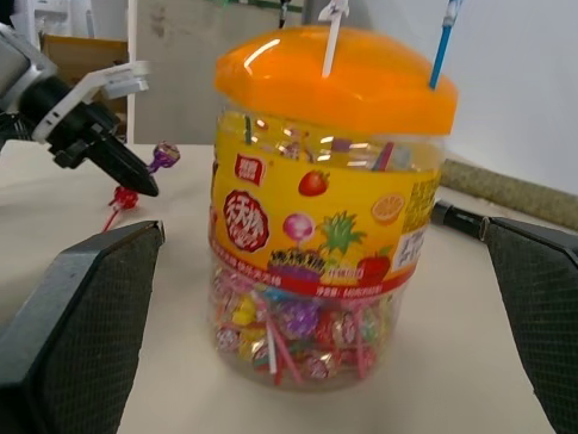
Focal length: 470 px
> How far away does point <359, 95> sit from the point where this was shot? A rough figure will do.
I'd estimate 22 cm.
> Which is the more faraway one, point <433, 91> or point <29, 98>?
Probably point <29, 98>.
> Along the viewing direction, how far away is point <365, 138>? A rough figure will do.
Estimated at 23 cm.
> Checking: how far is point <306, 261> from my camera right now? A rough figure will do.
26 cm from the camera.
> Of point <371, 303> and point <87, 309>, which sits deeper in the scene?
Point <371, 303>, it's more distant.
